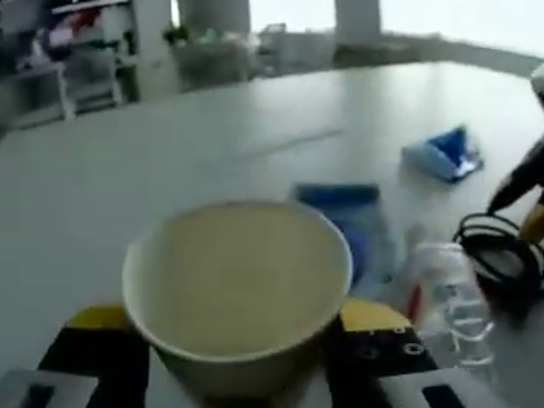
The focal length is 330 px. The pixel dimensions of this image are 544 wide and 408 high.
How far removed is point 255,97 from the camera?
0.868 m

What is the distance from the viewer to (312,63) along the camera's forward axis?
2.564 meters

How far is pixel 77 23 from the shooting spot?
442.3cm

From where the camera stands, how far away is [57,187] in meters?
0.425

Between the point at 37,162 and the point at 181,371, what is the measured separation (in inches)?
24.51

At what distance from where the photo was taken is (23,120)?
1.717 meters

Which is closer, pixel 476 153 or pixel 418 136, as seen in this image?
pixel 476 153

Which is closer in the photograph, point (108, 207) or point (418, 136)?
point (108, 207)

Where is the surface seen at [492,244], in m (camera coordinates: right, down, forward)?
(0.224, 0.047, 0.277)

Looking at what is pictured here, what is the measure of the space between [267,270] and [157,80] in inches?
121.82

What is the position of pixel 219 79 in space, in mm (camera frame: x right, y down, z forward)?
(-314, -763, 1889)

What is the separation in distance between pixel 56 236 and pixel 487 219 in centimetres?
49.5

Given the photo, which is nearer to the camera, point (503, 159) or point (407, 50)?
point (503, 159)

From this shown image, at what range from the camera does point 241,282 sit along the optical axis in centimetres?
10.8

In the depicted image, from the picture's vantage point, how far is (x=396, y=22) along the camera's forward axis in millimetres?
2320

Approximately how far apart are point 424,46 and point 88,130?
2.486 meters

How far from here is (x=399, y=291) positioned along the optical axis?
0.754 feet
